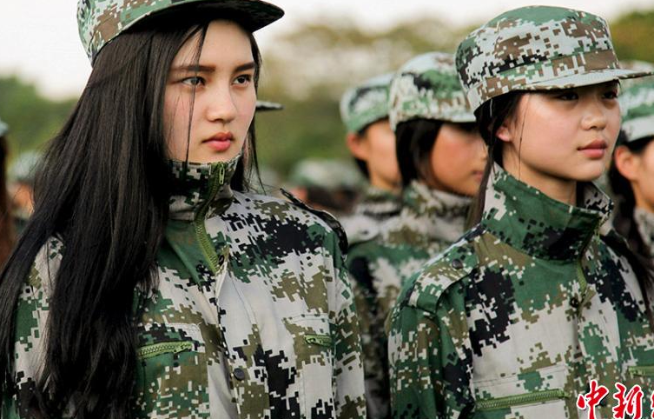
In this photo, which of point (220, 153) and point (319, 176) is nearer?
point (220, 153)

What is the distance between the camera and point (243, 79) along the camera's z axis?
10.8ft

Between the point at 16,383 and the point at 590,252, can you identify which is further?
the point at 590,252

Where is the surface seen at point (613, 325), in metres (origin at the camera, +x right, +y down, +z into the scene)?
(0.97, 0.39, 3.77)

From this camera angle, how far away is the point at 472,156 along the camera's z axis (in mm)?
5343

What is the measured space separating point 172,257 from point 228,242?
18cm

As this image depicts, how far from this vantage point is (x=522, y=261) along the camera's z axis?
3779 mm

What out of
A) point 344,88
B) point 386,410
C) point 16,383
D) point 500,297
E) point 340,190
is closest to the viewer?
point 16,383

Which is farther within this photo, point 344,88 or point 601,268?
point 344,88

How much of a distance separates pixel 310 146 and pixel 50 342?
37.4 metres

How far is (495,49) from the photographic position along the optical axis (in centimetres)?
380

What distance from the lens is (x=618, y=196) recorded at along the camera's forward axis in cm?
566

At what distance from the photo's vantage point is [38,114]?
3637 centimetres

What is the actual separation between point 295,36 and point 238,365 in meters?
51.3

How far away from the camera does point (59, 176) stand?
3216mm

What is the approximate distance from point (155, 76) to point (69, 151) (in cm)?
35

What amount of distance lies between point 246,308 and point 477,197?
4.06 feet

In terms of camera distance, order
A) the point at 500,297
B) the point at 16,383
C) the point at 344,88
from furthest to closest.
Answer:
the point at 344,88 → the point at 500,297 → the point at 16,383

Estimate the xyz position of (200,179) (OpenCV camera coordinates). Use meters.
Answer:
(-0.37, -0.09, 3.22)

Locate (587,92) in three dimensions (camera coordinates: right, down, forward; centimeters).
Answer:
(87, -39, 372)

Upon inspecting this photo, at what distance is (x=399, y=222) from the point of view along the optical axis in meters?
5.66

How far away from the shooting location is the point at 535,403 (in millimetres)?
3597

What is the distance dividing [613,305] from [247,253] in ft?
4.39
